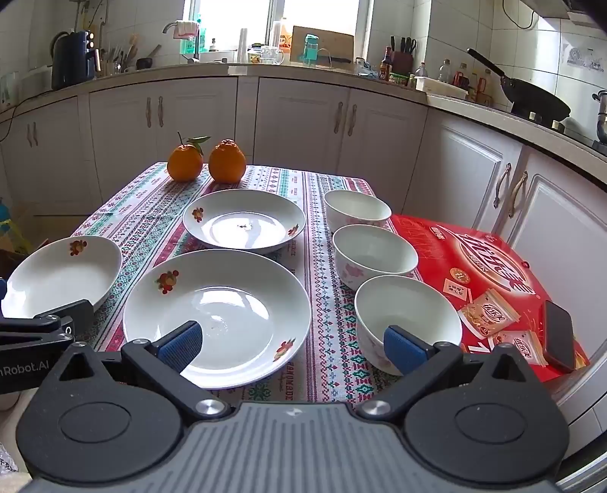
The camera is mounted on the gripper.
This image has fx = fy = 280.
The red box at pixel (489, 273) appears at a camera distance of 43cm.
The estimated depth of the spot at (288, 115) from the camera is 107cm.
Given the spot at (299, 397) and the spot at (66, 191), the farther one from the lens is the spot at (66, 191).
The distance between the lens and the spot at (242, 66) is 91cm.
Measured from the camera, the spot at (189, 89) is 96cm away.
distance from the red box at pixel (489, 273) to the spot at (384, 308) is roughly 31cm
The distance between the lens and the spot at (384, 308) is 28cm.
